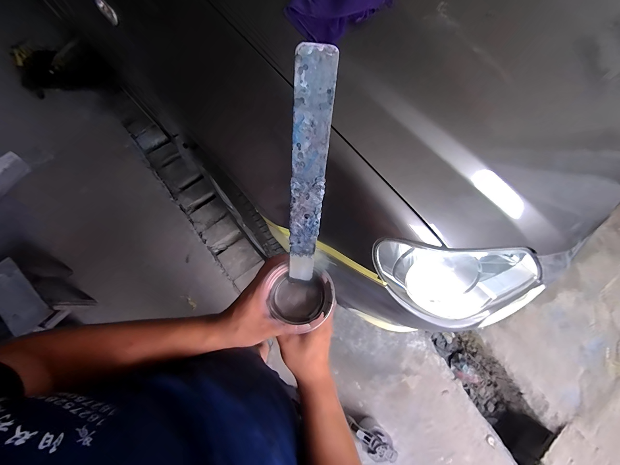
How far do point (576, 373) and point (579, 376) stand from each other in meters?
0.019

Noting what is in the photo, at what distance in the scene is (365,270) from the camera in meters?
0.591

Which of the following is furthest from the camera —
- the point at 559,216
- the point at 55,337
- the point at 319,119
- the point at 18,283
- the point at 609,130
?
the point at 18,283

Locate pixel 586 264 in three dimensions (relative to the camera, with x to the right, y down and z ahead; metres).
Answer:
(1.465, 0.167, 1.395)

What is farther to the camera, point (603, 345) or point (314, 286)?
point (603, 345)

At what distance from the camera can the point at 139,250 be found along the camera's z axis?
1.328 m

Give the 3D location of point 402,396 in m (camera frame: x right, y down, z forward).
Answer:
(0.420, 0.742, 1.194)

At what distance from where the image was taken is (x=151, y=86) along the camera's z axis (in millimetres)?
848

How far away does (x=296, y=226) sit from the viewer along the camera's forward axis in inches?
11.64

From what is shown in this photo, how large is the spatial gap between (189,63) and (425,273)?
2.844ft

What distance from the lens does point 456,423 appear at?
1169 millimetres

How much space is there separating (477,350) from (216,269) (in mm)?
1404

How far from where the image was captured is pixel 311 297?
14.31 inches

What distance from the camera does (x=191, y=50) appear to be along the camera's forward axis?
73.4 centimetres

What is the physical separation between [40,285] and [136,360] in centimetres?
136.2

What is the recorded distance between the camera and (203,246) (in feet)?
4.496

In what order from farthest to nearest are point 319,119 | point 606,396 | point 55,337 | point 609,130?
point 606,396, point 609,130, point 55,337, point 319,119

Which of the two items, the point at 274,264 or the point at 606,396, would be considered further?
the point at 606,396

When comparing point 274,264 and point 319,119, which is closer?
point 319,119

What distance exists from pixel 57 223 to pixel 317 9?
1.526 m

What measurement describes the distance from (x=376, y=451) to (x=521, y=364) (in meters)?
0.796

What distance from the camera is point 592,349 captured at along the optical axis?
48.83 inches

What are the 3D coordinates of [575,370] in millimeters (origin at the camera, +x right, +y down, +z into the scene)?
(1241, 645, 1232)
